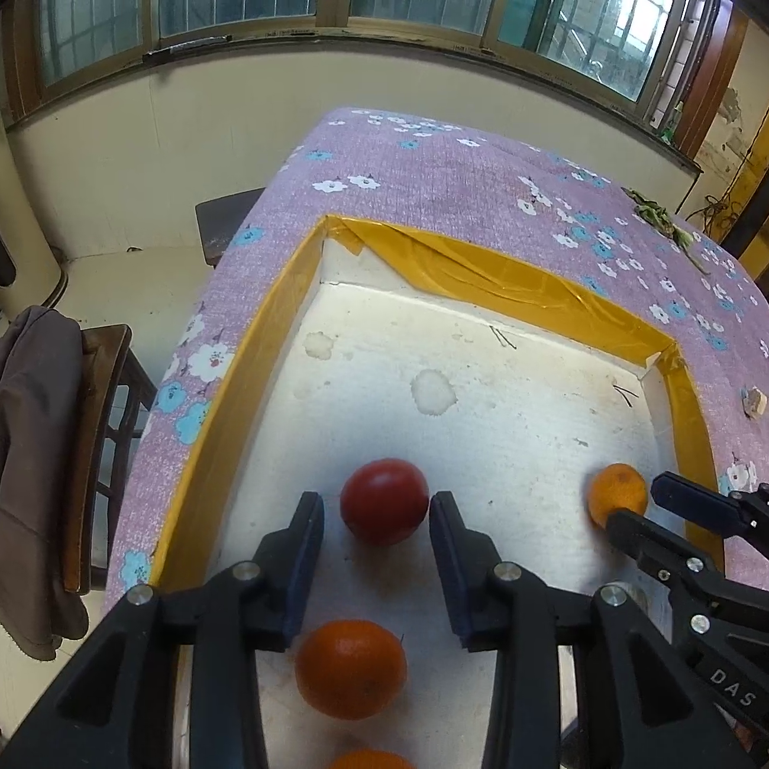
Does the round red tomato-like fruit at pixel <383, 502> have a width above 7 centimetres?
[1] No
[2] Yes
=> 1
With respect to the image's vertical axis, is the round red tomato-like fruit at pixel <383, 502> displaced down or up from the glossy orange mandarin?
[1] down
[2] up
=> 2
